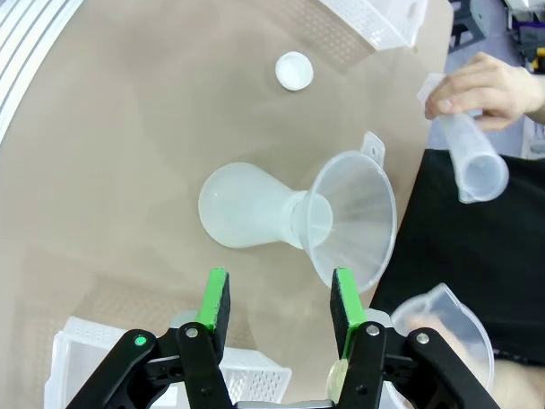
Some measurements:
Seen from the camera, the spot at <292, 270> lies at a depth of 45.4 centimeters.
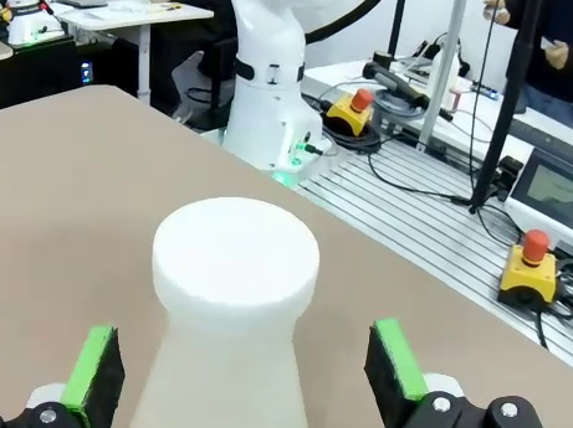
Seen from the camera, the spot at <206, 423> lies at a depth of 14.4 centimeters.
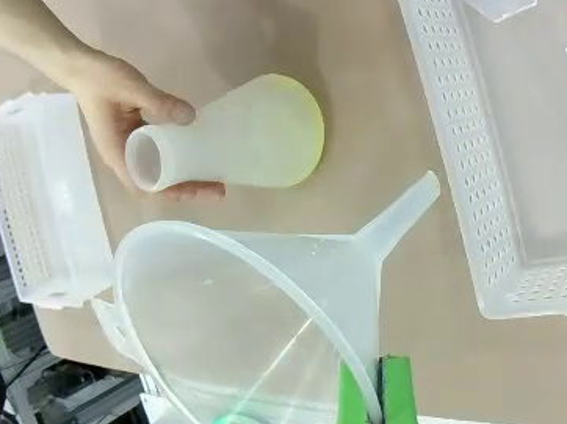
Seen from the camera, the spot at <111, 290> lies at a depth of 78.7 centimeters.
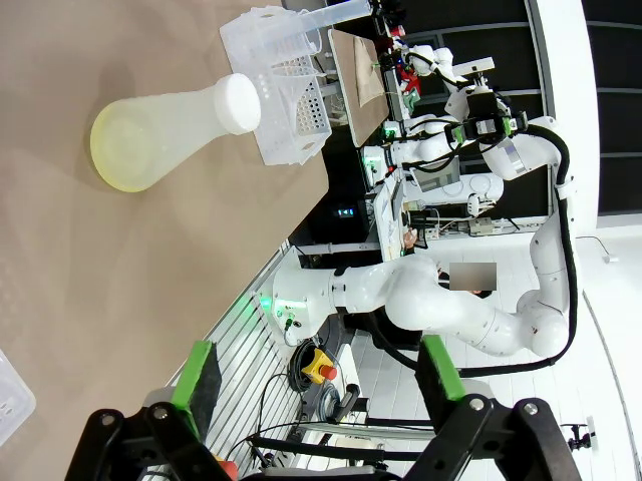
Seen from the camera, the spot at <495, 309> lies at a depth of 74.7 centimeters.
